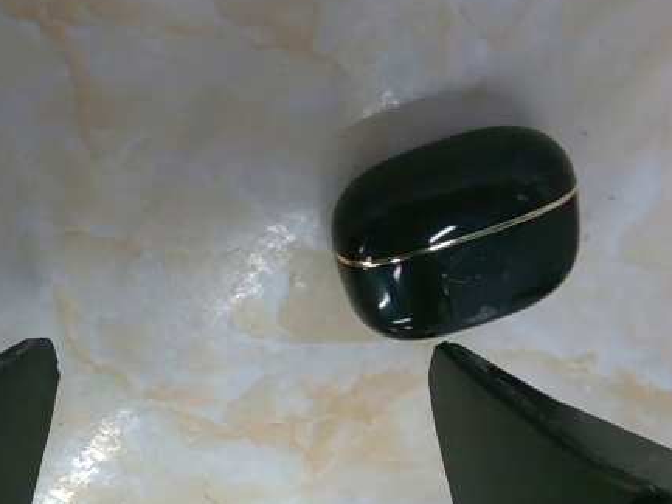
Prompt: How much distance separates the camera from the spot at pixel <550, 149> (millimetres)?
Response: 149 millimetres.

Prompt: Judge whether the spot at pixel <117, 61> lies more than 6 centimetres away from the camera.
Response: Yes.

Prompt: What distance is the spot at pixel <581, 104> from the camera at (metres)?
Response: 0.161 metres.

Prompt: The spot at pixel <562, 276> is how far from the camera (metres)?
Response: 0.159 metres.

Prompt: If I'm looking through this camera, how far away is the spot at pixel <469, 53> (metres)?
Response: 0.149 metres.

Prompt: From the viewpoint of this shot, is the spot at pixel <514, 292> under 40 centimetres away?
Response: Yes.

